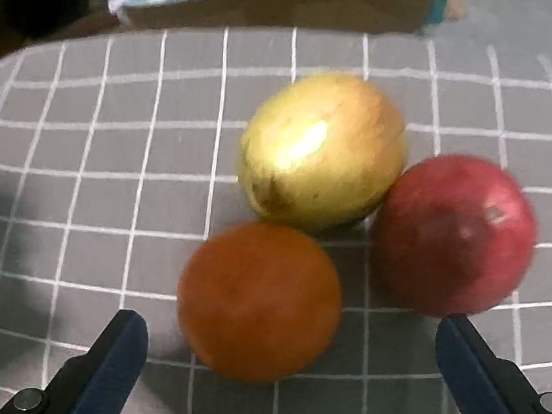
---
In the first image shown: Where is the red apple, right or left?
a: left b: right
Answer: b
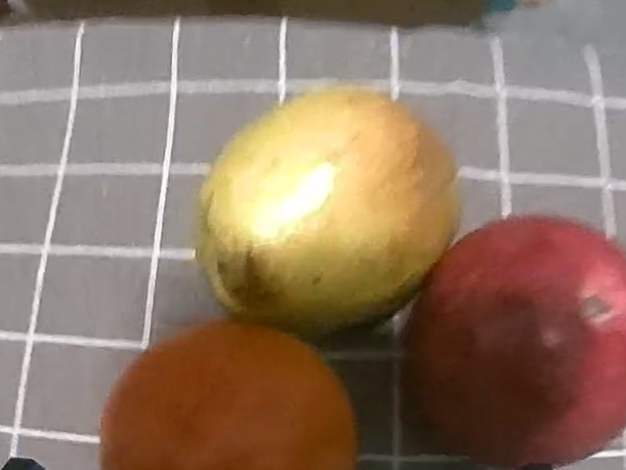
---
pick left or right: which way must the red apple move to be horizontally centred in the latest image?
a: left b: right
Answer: a
